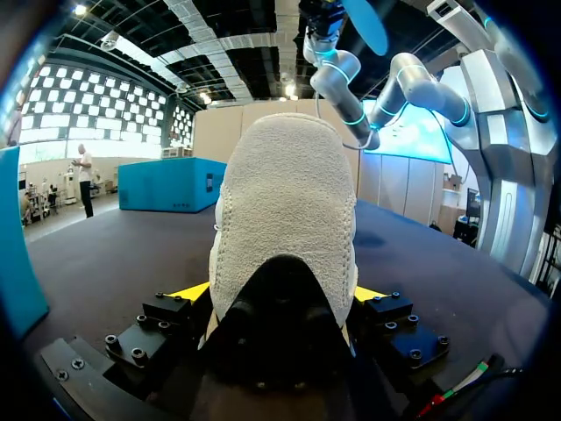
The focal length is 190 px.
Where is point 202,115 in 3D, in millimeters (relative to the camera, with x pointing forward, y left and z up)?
(2342, 1146, 1503)

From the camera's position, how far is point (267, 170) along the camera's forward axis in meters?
0.087

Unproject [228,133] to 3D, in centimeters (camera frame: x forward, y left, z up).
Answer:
(236.7, 71.0, 114.2)

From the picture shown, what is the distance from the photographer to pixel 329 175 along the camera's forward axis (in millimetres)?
88

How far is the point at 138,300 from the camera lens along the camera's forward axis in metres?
0.113

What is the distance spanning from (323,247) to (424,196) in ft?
9.422

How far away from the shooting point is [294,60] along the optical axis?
3710 mm

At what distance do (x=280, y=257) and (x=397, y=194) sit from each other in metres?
2.616

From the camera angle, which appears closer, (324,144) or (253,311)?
(253,311)

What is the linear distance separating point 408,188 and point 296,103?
1878 mm

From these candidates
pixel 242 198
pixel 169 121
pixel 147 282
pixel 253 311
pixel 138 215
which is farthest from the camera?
pixel 169 121

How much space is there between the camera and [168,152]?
3.648 metres

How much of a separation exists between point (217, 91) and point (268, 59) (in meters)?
2.463

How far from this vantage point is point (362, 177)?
208.9 cm

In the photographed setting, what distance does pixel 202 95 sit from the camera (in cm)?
542.4

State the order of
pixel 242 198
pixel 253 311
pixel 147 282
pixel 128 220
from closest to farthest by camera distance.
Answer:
pixel 253 311
pixel 242 198
pixel 147 282
pixel 128 220

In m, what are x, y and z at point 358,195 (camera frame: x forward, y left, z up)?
(2.159, -1.001, 0.247)

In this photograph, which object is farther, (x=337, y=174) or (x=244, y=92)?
(x=244, y=92)

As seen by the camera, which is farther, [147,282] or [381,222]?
[381,222]

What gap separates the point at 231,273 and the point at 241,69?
20.321 feet

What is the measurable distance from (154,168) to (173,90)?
698.8cm

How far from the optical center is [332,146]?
93 mm

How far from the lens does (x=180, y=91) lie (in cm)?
485.6
